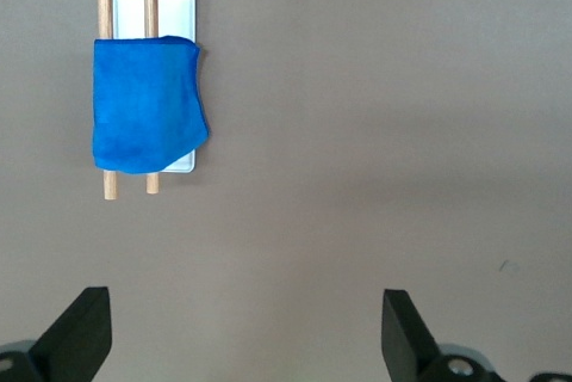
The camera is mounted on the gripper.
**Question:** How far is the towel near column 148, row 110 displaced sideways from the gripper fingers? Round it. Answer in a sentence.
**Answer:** For the fingers to line up with the towel near column 148, row 110, the hand should shift 13 cm to the left.

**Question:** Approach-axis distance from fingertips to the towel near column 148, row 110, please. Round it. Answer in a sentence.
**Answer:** The towel near column 148, row 110 lies ahead of the gripper tips, along the gripper axis, by 36 cm.

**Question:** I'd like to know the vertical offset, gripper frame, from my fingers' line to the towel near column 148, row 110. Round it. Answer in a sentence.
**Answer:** In the tool frame, the up-or-down offset from the tool line to the towel near column 148, row 110 is 7 cm up.

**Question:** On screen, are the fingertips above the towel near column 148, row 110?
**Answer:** No.

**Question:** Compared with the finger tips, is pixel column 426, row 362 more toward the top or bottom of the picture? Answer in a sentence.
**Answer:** Pixel column 426, row 362 is closer to the bottom edge than the finger tips.

